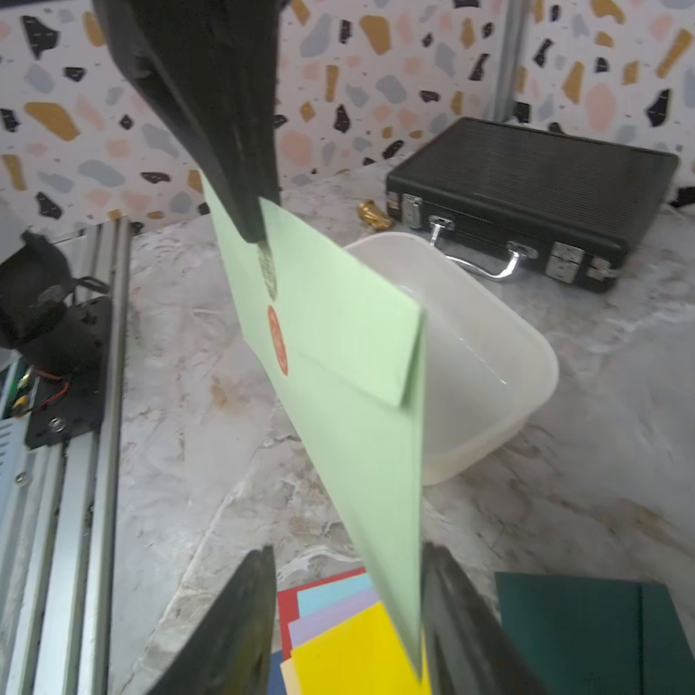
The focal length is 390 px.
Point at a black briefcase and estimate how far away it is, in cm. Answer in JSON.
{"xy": [551, 201], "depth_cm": 42.7}
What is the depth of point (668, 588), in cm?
25.2
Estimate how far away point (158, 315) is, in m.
0.488
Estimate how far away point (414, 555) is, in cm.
9.0
